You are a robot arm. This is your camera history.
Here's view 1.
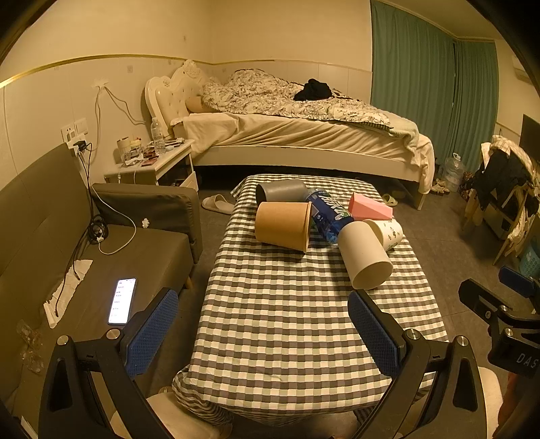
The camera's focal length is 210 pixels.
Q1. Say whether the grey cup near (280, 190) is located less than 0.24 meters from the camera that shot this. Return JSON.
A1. {"answer": false}

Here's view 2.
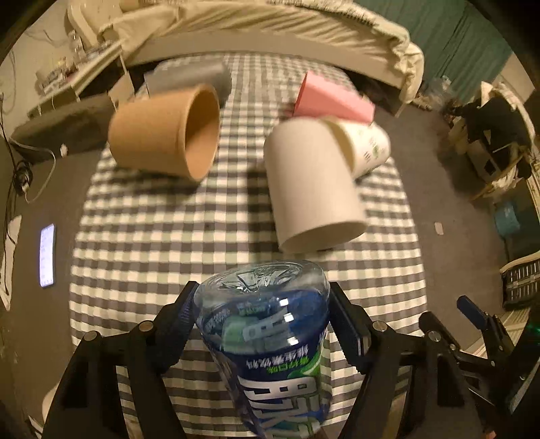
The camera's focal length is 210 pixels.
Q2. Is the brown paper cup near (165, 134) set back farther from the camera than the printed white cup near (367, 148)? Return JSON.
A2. {"answer": false}

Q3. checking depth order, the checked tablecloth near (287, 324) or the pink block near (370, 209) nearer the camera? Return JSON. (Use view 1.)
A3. {"answer": "checked tablecloth"}

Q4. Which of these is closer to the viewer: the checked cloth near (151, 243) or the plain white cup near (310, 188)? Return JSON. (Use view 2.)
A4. {"answer": "plain white cup"}

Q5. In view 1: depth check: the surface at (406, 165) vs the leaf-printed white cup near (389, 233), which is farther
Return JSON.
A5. {"answer": "surface at (406, 165)"}

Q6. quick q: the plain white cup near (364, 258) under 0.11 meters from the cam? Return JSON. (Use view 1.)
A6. {"answer": false}

